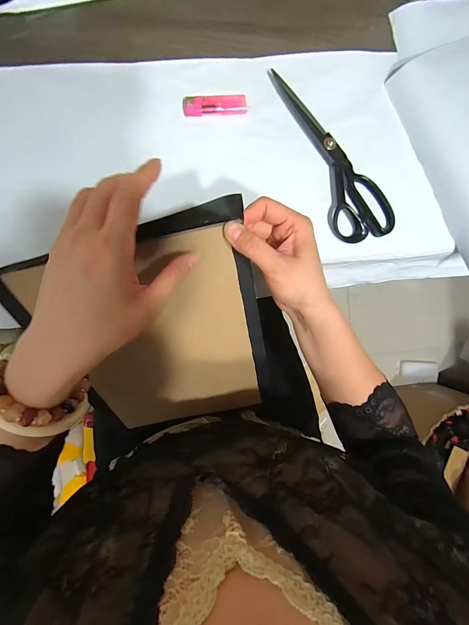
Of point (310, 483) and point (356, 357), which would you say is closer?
point (310, 483)

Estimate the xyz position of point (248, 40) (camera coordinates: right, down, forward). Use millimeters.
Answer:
(19, -366, 394)

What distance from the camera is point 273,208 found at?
27.3 centimetres

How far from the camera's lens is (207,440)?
1.115 ft

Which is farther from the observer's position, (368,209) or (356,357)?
(368,209)

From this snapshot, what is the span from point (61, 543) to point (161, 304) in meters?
0.20

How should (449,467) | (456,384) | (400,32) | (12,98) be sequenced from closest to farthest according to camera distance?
(12,98), (400,32), (449,467), (456,384)

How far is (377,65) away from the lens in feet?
1.30

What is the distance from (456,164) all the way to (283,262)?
1.077ft

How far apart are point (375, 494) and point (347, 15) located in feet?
1.88

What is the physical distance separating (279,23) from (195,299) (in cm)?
39.1

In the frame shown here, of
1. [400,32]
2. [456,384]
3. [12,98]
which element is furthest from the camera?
[456,384]

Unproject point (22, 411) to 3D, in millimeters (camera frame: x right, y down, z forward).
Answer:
(-151, 71, 210)

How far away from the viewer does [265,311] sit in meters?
0.44

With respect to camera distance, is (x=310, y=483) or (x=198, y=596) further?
(x=310, y=483)

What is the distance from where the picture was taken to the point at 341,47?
0.39 metres

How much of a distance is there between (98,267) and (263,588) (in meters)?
0.23

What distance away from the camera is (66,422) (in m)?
0.24

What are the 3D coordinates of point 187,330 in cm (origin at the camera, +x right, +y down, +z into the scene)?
(-5.5, 2.1, 34.4)

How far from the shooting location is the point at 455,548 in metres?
0.20

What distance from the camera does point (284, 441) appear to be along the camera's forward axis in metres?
0.30

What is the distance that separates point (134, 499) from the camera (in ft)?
0.81

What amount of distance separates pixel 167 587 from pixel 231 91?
0.48 metres
